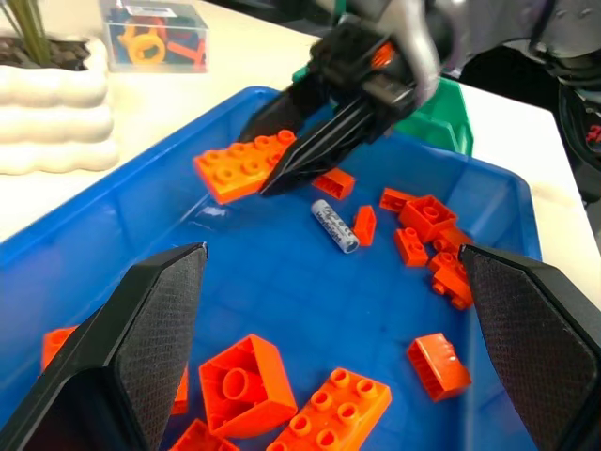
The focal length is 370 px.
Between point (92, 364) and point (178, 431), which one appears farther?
point (178, 431)

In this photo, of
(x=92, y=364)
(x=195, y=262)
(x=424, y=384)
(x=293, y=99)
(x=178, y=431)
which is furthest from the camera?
(x=293, y=99)

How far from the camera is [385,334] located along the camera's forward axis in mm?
217

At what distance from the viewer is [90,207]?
177 mm

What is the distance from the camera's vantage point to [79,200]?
0.175 m

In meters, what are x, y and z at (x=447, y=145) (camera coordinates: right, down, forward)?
(0.116, -0.065, 0.292)

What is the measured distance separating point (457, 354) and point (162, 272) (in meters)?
0.195

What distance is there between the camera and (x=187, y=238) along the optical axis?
24.5 centimetres

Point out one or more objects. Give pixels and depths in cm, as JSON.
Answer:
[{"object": "battery", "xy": [335, 226], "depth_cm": 26.1}]

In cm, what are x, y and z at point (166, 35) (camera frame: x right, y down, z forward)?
(-15.7, -22.5, 42.9)

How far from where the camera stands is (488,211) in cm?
29.1

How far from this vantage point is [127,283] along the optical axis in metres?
0.072

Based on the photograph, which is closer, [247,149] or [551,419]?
[551,419]

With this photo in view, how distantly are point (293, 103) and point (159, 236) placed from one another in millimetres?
121

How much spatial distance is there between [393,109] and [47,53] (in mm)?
244

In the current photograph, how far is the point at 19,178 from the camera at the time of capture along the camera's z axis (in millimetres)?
267

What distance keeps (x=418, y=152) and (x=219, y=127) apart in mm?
154

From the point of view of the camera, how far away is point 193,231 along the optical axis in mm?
250
